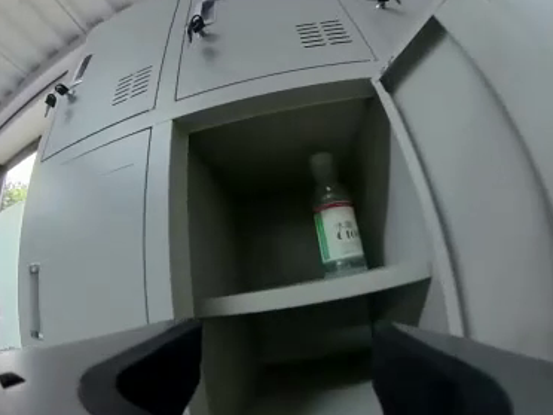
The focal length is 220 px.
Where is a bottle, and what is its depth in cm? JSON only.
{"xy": [335, 222], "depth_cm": 32.2}
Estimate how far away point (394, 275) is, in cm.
22.1
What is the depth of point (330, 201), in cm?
33.8
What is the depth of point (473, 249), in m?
0.15
